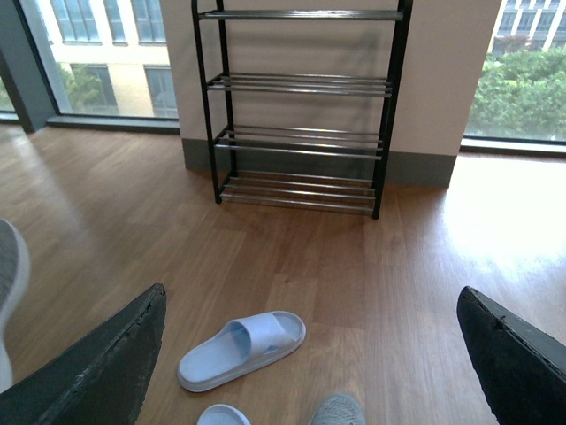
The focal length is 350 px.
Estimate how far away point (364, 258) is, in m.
0.890
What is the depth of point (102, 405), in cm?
7.0
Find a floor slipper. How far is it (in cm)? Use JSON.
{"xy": [250, 343], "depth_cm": 63.7}
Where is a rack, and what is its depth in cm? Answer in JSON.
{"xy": [332, 192], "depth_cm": 120.3}
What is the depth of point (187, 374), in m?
0.616
